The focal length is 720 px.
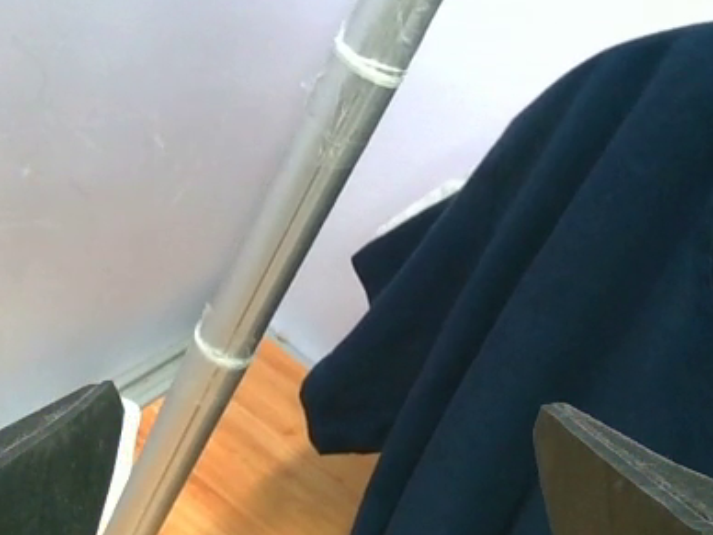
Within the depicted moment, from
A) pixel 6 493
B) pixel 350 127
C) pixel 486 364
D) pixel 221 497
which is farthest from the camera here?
pixel 221 497

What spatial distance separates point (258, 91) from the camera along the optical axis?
528 millimetres

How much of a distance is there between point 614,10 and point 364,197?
0.839ft

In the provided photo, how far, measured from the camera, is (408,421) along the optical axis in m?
0.378

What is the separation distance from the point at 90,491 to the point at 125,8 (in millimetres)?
291

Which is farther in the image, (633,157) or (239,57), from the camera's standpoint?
(239,57)

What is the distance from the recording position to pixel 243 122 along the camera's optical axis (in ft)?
1.770

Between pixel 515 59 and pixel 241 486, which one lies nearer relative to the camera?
pixel 241 486

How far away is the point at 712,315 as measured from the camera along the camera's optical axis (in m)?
0.282

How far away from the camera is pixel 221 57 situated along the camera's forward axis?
0.461 meters

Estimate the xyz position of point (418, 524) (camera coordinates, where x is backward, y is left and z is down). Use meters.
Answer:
(-0.345, -0.030, 0.127)

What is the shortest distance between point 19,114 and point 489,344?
0.248 meters

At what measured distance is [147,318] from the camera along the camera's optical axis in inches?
24.01

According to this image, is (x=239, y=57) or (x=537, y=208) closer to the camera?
(x=537, y=208)

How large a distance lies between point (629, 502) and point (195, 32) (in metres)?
0.384

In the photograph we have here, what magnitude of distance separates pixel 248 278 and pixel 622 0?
0.436 m

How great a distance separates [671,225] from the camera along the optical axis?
11.81 inches

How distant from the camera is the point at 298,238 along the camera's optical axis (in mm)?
226

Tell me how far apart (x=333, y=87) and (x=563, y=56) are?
16.68 inches

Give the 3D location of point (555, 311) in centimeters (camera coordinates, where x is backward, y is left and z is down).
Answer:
(-32.6, -8.9, 2.0)

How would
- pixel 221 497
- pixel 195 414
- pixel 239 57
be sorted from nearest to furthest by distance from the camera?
pixel 195 414
pixel 239 57
pixel 221 497

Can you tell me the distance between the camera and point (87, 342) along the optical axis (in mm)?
540

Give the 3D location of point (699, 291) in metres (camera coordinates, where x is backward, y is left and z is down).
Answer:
(-0.287, -0.135, 0.010)
